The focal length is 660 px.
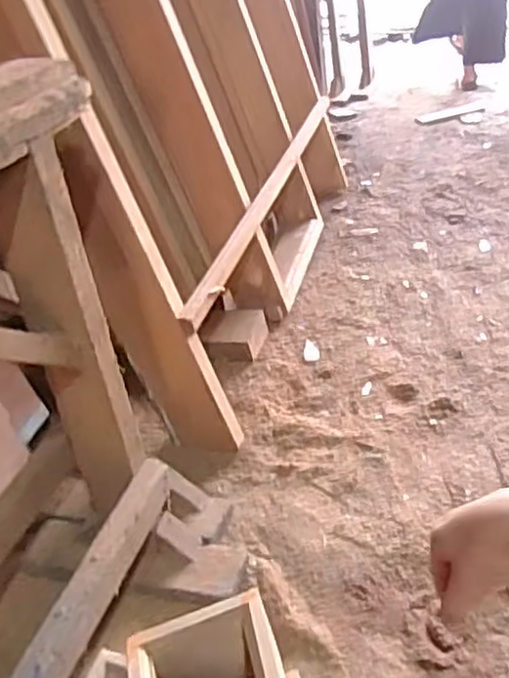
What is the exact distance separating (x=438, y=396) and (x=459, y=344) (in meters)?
0.185

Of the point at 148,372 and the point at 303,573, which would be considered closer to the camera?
the point at 303,573

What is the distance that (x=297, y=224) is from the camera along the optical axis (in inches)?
76.23

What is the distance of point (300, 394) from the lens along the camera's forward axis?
1.439 meters

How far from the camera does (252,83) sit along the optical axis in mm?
1730

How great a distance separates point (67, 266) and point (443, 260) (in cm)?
128.4

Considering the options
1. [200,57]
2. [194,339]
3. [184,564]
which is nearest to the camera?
[184,564]

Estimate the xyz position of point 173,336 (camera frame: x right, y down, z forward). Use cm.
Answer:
(-13.7, -0.9, 115.7)

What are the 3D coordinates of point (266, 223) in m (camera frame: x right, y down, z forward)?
(0.039, -0.354, 1.976)

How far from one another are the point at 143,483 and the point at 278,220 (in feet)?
3.804

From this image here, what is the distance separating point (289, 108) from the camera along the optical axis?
2.017 meters

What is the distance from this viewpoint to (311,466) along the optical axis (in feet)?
4.121

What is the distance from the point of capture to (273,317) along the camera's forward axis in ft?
5.371

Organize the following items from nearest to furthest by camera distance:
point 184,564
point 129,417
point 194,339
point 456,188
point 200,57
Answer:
1. point 129,417
2. point 184,564
3. point 194,339
4. point 200,57
5. point 456,188

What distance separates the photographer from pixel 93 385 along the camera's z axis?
0.906 meters

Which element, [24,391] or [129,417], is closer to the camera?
[129,417]

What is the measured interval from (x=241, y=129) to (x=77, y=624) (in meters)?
1.291

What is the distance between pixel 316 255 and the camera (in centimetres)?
192.9

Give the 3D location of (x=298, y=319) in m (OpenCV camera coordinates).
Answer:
(0.114, -0.053, 1.652)

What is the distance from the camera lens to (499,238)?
1.899 metres

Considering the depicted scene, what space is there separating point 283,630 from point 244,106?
1.293 meters

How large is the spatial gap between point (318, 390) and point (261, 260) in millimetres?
367

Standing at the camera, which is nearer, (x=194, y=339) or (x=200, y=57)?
(x=194, y=339)
